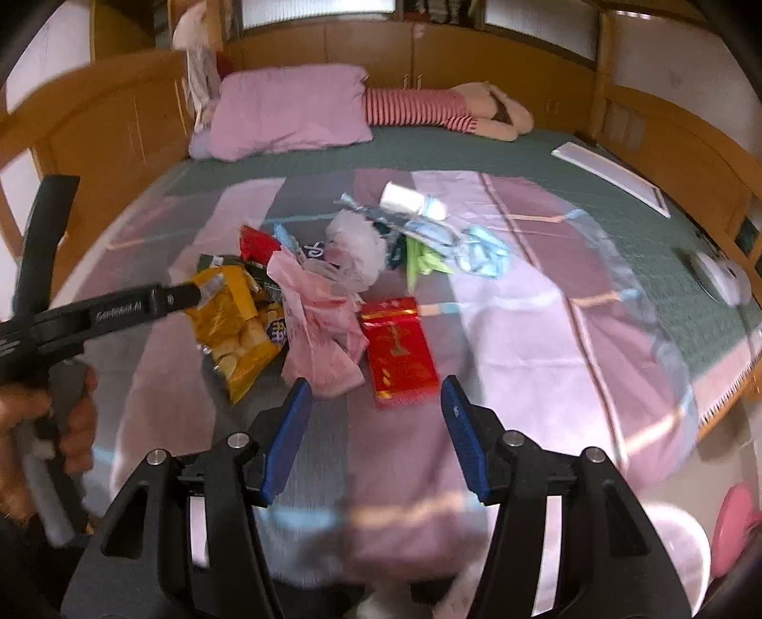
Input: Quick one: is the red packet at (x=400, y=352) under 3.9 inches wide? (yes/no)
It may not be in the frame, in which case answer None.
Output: yes
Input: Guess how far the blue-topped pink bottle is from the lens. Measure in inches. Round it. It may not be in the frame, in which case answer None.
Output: None
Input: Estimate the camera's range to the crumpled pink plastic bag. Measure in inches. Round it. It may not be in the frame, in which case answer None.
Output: 10 inches
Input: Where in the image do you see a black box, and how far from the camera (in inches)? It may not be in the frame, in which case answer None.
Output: None
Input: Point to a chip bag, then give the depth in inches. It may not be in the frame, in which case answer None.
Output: (x=238, y=324), 10 inches
